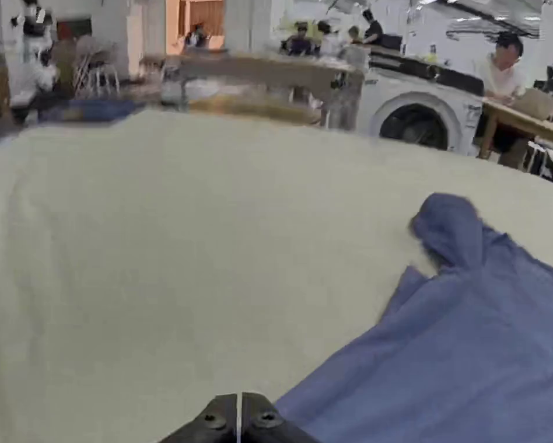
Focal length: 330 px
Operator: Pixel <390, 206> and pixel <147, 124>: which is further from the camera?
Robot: Pixel <147, 124>
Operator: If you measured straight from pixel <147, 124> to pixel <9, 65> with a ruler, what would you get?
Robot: 4.427 metres
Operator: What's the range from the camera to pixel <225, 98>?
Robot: 1.943 metres
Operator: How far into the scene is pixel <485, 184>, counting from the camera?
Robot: 0.766 metres
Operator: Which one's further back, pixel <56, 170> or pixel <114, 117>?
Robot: Pixel <114, 117>
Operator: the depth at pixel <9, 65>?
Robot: 3.198 metres
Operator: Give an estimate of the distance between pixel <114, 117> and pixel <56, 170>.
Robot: 0.353 metres
